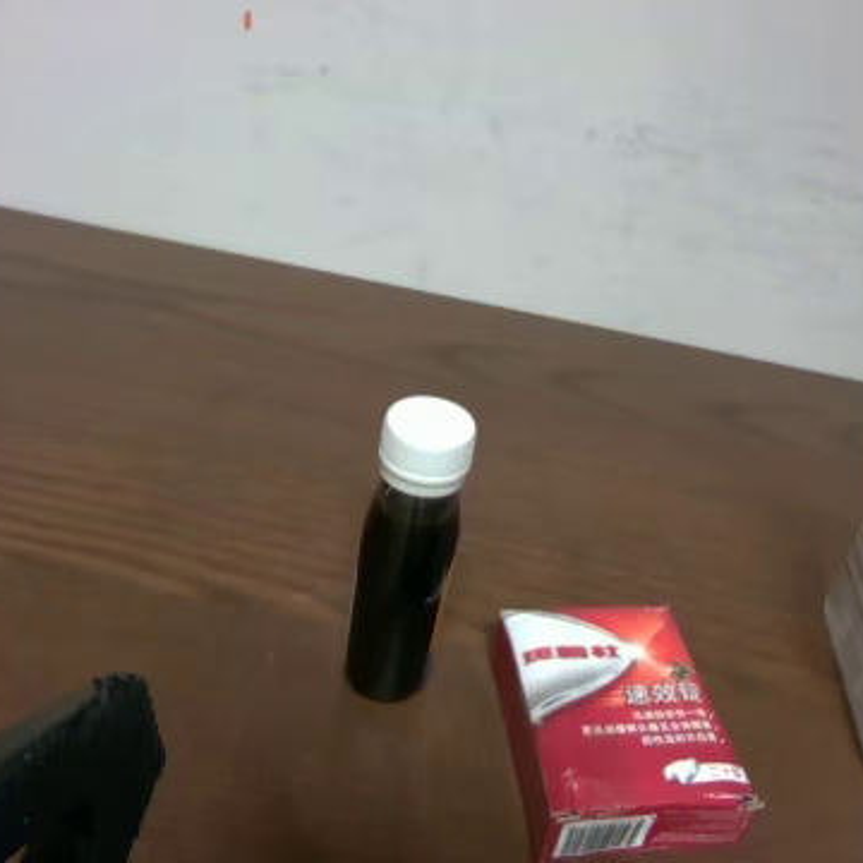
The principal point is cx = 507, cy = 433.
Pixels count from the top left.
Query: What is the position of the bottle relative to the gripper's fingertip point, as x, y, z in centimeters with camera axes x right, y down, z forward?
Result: -3.0, 0.0, 15.5
